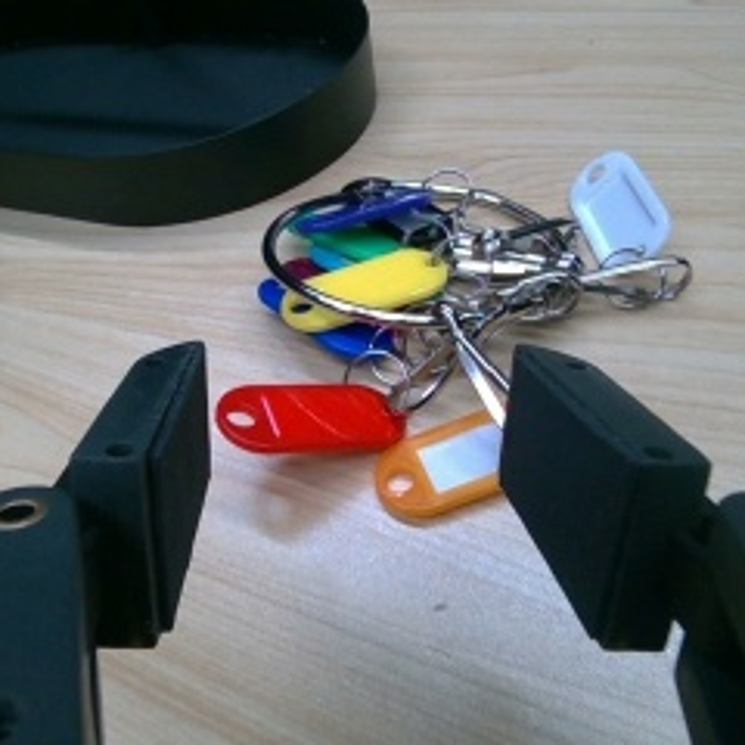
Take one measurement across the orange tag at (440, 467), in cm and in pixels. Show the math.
Actual size: about 2.0 cm
Endpoints: (428, 432), (455, 509)
Size in pixels = sqrt((455 - 428)^2 + (509 - 432)^2) = 82 px
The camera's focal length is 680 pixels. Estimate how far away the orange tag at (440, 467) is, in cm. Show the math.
Depth = focal length * actual size / size in pixels = 680 * 2.0 / 82 = 16.6 cm
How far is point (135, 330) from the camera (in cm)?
21.5
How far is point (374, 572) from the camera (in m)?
0.147
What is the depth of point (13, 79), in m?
0.374
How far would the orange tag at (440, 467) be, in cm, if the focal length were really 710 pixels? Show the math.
Depth = focal length * actual size / size in pixels = 710 * 2.0 / 82 = 17.3 cm
